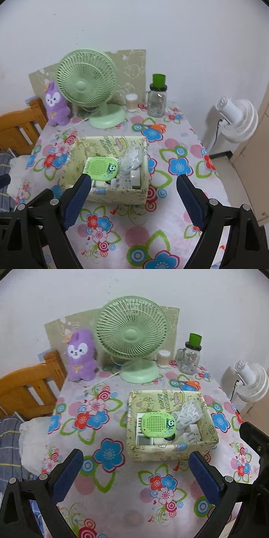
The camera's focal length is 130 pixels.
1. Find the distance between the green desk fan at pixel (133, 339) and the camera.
I'd say 32.4 centimeters.
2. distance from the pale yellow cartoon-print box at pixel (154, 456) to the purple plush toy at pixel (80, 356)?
Roughly 44.6 centimeters in a straight line.
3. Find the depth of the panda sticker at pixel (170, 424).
Roughly 32.2 centimeters from the viewpoint.
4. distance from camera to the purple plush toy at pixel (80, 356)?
Somewhere near 45.2 centimeters.
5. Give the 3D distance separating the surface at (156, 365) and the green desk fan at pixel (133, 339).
They're about 29.1 centimeters apart.
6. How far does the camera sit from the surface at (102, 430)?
Maybe 35.9 centimeters.
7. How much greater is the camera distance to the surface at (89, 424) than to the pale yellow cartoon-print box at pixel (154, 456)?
It's 12.5 centimeters farther away.
